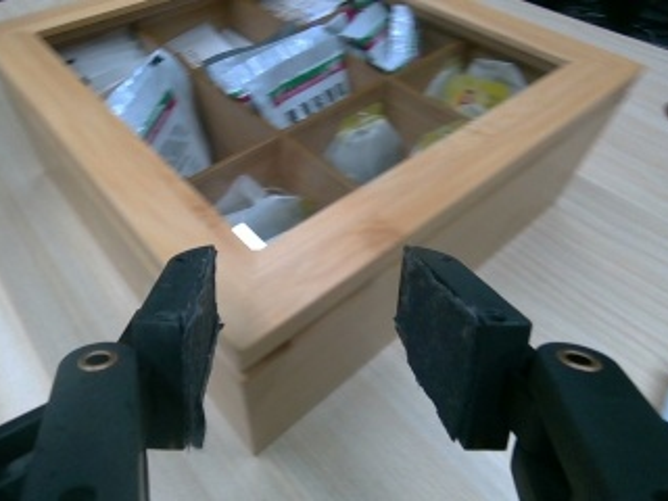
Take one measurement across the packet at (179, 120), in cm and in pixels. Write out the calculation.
True size ≈ 4.8 cm
Edge pixels: (134, 76), (208, 149)
Size in the image = sqrt((208 - 134)^2 + (149 - 76)^2) = 104 px
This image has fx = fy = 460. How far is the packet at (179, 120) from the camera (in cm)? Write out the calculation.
Distance = focal length * true size / size in the image = 460 * 4.8 / 104 = 21.2 cm
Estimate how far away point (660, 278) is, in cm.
23.4
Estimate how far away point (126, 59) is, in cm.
26.1
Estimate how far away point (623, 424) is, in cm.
5.3
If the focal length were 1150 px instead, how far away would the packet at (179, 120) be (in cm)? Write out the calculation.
Distance = focal length * true size / size in the image = 1150 * 4.8 / 104 = 53.1 cm
